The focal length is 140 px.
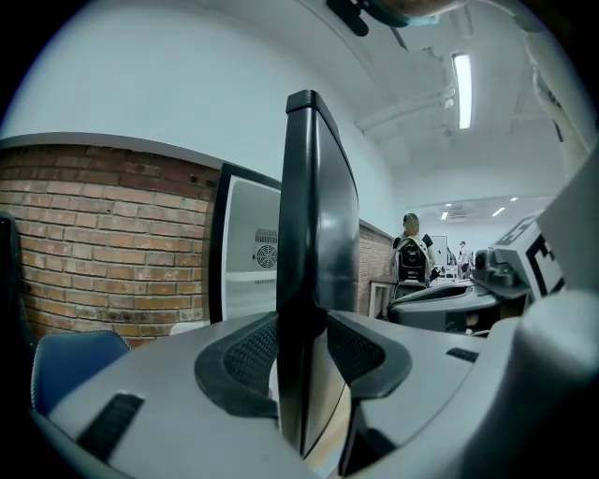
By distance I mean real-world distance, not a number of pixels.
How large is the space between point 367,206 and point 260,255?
1.348 meters

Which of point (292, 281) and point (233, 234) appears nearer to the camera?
point (292, 281)

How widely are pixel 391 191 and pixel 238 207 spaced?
9.305 ft

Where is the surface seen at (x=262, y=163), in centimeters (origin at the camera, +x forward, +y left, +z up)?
(60.4, 18.4, 36.9)

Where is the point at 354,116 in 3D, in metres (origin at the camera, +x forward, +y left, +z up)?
(1.438, -0.692, 1.648)

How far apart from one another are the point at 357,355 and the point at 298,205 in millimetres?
111

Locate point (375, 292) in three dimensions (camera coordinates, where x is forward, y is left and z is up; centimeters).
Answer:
(175.4, -101.7, -70.2)

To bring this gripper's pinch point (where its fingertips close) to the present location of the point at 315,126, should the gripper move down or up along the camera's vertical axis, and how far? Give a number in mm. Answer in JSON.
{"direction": "up", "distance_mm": 163}

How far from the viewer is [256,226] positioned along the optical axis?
0.470m

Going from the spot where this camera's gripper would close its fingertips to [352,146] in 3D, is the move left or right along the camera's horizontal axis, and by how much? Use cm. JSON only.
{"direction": "right", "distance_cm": 53.9}

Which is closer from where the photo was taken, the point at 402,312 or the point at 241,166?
the point at 402,312

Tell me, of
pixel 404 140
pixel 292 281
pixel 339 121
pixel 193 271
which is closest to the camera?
pixel 292 281

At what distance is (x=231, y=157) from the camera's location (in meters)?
0.503

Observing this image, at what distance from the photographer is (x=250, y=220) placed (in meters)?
0.442

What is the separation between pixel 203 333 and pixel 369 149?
234.3 centimetres

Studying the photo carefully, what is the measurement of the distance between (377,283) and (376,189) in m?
1.245

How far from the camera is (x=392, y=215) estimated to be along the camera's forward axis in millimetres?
2226

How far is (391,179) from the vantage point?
2.432 metres

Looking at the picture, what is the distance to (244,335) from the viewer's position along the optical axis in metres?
0.068

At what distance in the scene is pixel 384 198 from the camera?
75.05 inches

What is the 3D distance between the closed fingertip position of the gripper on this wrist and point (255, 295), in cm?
41.4

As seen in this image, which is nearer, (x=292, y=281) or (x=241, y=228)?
(x=292, y=281)

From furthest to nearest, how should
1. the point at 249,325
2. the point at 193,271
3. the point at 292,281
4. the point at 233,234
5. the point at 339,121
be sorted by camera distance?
the point at 339,121 > the point at 193,271 > the point at 233,234 > the point at 292,281 > the point at 249,325

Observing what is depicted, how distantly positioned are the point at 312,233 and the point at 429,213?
15.226 feet

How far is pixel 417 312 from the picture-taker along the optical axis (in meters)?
0.104

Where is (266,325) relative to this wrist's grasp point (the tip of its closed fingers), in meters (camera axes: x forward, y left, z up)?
(-0.021, 0.033, -0.005)

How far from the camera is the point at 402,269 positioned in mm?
1168
